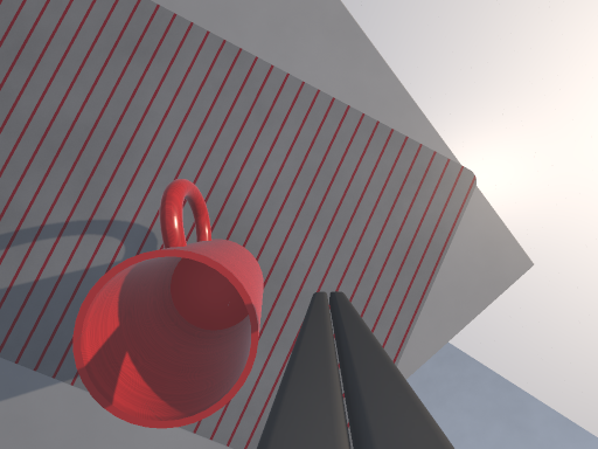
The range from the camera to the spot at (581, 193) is 106.0 cm.
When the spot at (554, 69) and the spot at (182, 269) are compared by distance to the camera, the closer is the spot at (182, 269).
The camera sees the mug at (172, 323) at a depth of 19.6 cm.
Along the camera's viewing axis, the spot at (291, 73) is 22.9 cm out.
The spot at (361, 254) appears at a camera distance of 23.3 cm.
